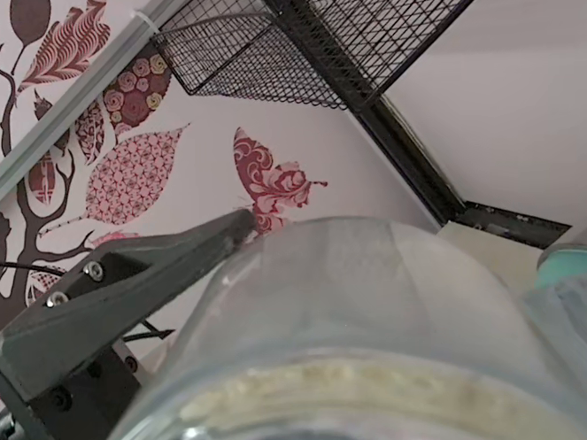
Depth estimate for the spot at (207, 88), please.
27.8 in.

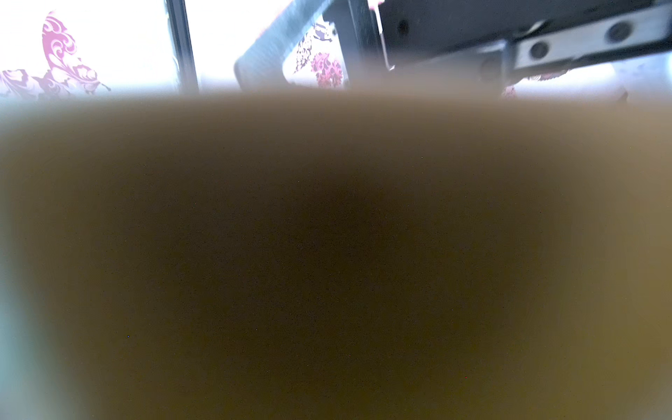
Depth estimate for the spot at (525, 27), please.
3.3 in.

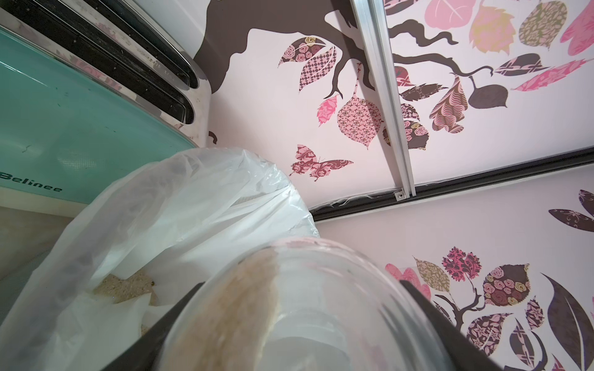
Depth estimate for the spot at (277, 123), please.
17.7 in.

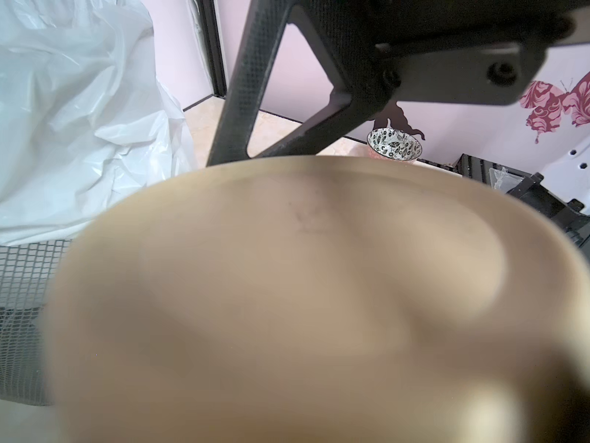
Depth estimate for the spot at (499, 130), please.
21.2 in.

